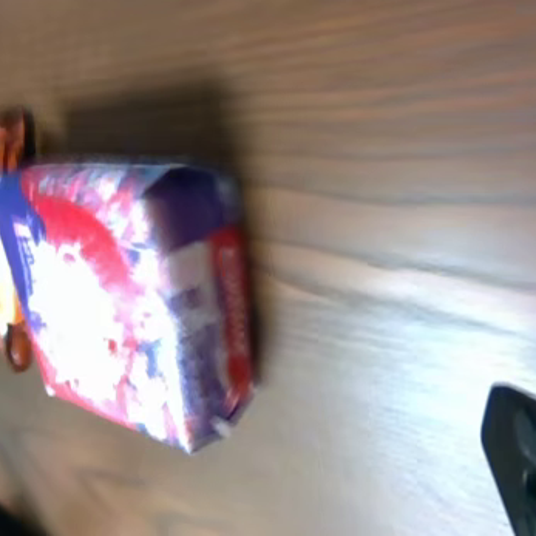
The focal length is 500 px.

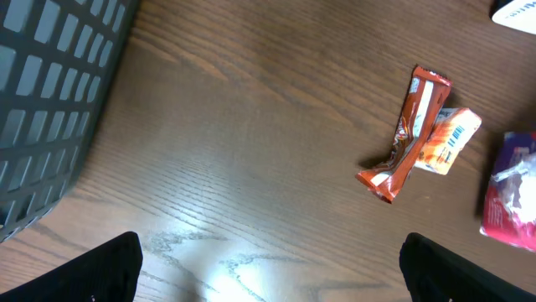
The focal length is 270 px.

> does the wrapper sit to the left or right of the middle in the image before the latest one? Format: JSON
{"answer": "left"}
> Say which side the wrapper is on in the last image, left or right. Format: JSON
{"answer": "right"}
